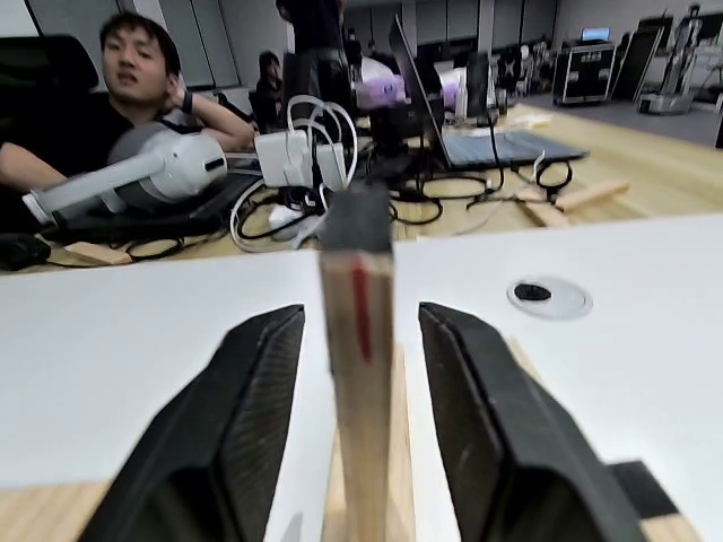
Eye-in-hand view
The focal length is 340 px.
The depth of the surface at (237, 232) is 45.9 centimetres.
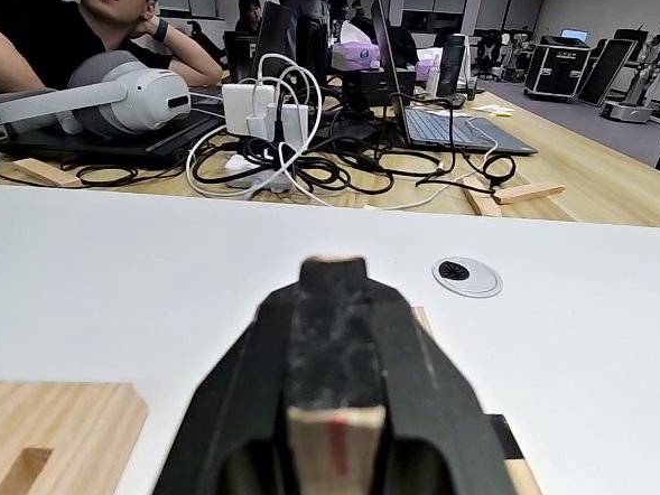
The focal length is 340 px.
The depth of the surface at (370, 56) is 102.5 centimetres.
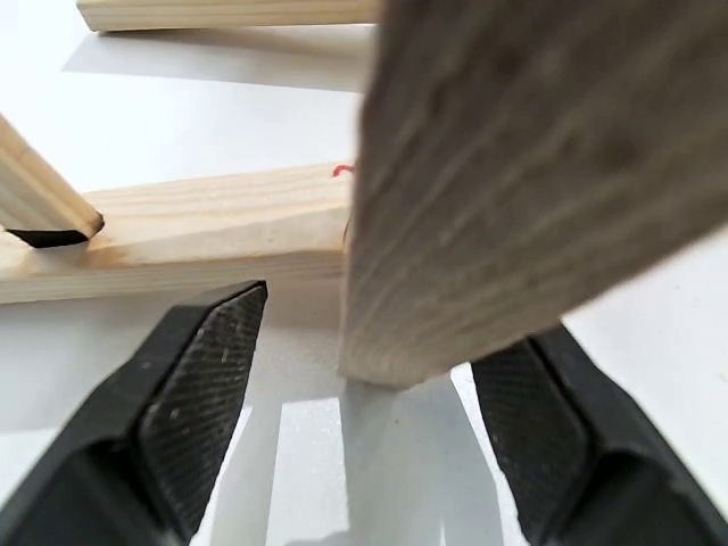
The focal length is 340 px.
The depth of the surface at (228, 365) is 7.6 centimetres.
